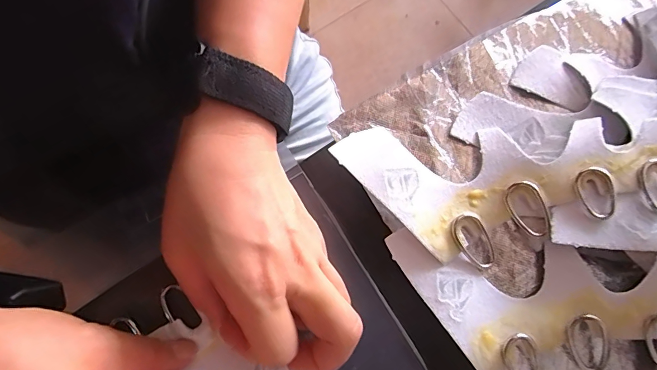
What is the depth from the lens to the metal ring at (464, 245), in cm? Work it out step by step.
Edge pixels: (460, 214), (488, 269)
Real size parallel to the image plane ≈ 3.5 cm
Apparent size = sqrt((488 - 460)^2 + (269 - 214)^2) = 62 px
Focal length ≈ 410 px
Distance from the camera = focal length * real size / apparent size = 410 * 3.5 / 62 = 23.1 cm
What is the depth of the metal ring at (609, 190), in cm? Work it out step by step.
Edge pixels: (594, 166), (594, 218)
Real size parallel to the image plane ≈ 2.9 cm
Apparent size = 218 - 166 = 52 px
Distance from the camera = focal length * real size / apparent size = 410 * 2.9 / 52 = 22.9 cm
